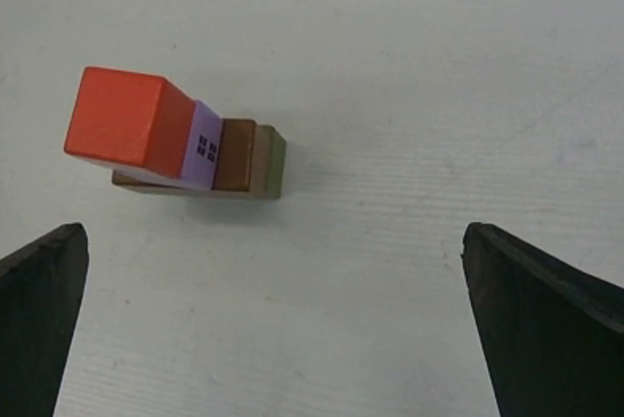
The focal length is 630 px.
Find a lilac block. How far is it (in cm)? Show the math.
Position in the image: (205, 131)
Opposite edges: (194, 188), (210, 109)
Apparent size = sqrt((210 - 194)^2 + (188 - 109)^2) = 81 px
Real size ≈ 2.9 cm
Depth = focal length * real size / apparent size = 630 * 2.9 / 81 = 22.6 cm
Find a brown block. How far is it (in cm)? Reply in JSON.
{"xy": [248, 157], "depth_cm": 24.6}
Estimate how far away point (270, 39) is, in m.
0.320
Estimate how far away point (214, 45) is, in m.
0.325
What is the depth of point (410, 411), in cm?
27.0
